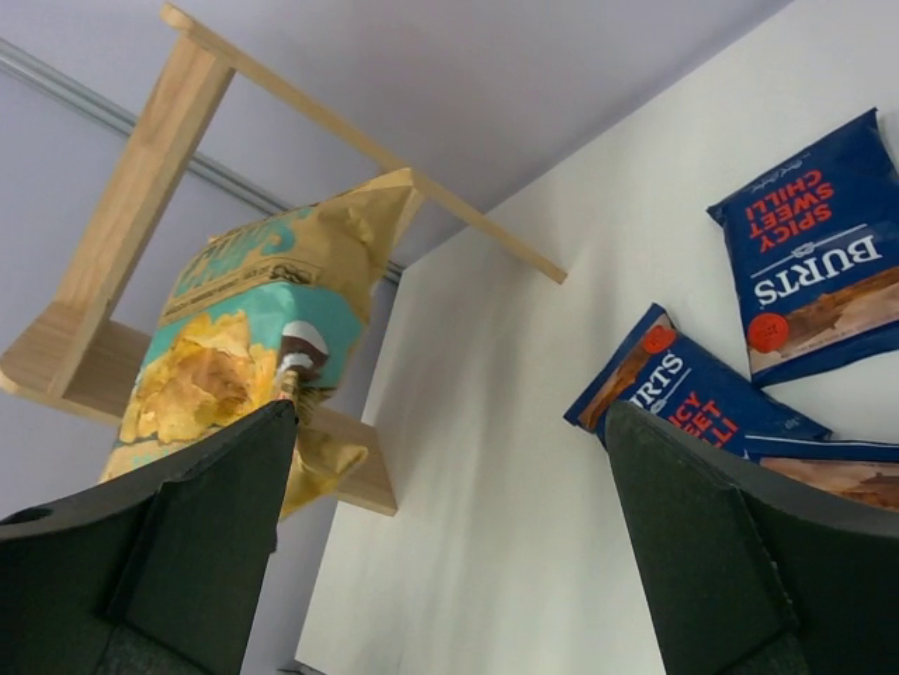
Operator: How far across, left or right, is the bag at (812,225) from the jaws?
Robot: 261 mm to the right
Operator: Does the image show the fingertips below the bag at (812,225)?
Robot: yes
